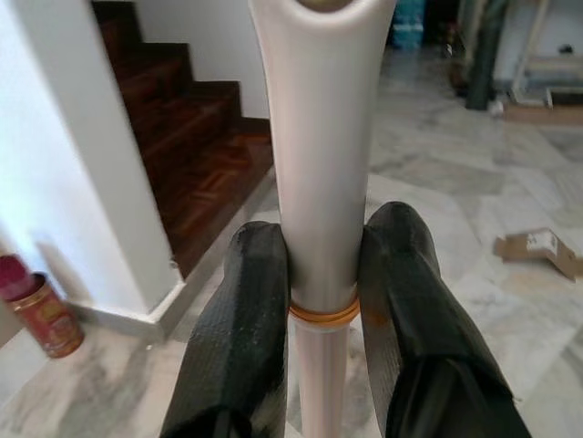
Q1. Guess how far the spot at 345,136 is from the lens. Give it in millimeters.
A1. 73mm.

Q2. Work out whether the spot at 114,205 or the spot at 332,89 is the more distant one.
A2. The spot at 114,205.

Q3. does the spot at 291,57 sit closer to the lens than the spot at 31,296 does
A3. Yes.

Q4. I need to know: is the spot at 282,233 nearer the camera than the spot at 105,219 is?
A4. Yes.

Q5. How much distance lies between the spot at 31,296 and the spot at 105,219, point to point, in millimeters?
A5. 285mm.

